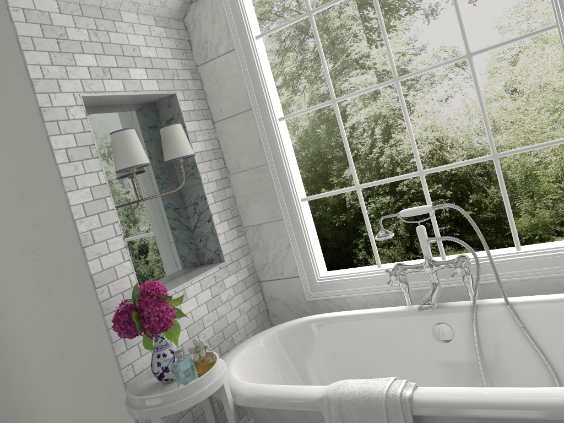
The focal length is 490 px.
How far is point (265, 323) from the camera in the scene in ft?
10.8

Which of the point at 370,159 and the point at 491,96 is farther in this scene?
the point at 370,159

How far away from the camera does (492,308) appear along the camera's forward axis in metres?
2.30

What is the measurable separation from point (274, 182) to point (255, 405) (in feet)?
4.65

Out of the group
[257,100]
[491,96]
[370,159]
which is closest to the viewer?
[257,100]

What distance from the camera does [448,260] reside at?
2481mm

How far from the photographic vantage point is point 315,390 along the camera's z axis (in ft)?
6.36

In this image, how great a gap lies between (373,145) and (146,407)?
663cm

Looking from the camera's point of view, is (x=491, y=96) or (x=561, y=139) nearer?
(x=561, y=139)

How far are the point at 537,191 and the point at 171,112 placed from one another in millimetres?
5874

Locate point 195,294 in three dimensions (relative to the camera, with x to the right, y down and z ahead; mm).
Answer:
(-494, 592, 2796)

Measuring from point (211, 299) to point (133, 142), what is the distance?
3.39 ft

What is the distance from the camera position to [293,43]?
8420mm

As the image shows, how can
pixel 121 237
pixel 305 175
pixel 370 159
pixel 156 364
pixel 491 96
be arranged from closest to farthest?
1. pixel 156 364
2. pixel 121 237
3. pixel 491 96
4. pixel 370 159
5. pixel 305 175

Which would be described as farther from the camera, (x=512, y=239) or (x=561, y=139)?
(x=512, y=239)

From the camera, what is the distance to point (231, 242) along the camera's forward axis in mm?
3155

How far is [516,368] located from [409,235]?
5.89 m

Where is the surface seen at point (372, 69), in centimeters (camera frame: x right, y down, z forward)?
(144, -195, 782)

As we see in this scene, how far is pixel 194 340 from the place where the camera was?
212 centimetres

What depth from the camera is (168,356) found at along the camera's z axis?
213 centimetres

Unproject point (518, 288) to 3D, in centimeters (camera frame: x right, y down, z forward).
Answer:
(121, 50, 249)

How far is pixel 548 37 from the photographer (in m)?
6.55

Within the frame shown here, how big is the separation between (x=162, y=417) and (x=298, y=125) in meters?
7.08
